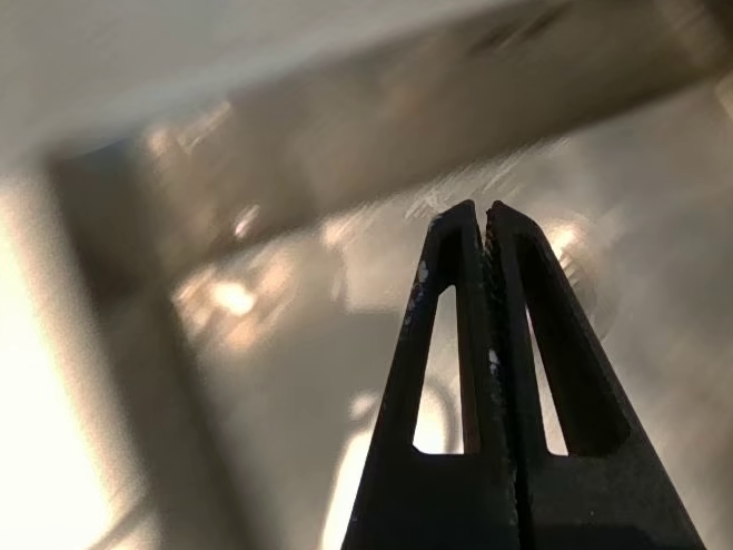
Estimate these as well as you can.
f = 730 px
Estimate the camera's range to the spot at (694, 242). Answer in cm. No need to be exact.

about 53 centimetres

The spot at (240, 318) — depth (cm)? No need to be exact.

about 54 centimetres

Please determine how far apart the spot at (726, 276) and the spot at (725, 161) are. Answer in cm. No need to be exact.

about 9 centimetres

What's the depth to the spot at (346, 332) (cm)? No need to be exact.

about 54 centimetres

